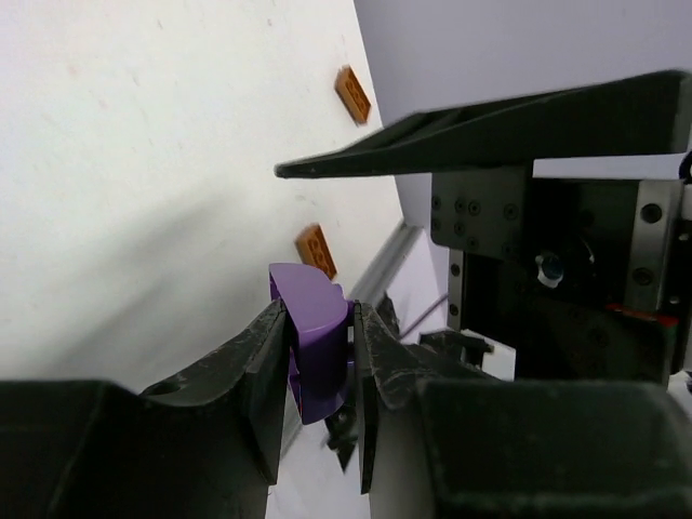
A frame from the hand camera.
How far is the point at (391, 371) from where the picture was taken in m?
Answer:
Approximately 0.085 m
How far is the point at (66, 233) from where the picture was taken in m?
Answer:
Approximately 0.235 m
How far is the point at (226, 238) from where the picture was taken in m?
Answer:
Approximately 0.340 m
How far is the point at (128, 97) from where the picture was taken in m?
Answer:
Approximately 0.266 m
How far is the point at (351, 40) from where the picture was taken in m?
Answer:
Approximately 0.520 m
